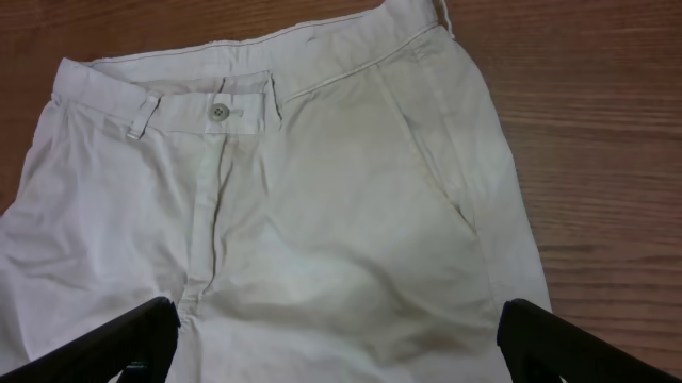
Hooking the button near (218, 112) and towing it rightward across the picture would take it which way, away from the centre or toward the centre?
toward the centre
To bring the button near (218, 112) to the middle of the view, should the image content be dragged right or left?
right
